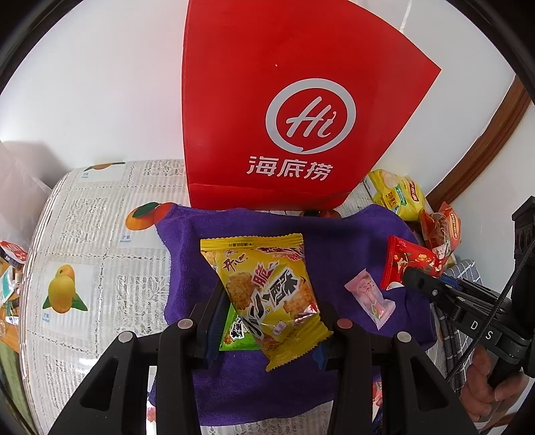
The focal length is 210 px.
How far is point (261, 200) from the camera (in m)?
0.261
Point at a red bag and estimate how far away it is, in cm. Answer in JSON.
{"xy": [298, 94], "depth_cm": 13.6}
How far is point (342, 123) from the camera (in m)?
0.164
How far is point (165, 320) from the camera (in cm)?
18.4
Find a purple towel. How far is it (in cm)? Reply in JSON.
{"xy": [236, 392], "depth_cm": 15.3}
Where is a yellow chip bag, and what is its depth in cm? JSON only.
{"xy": [262, 274], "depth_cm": 9.3}
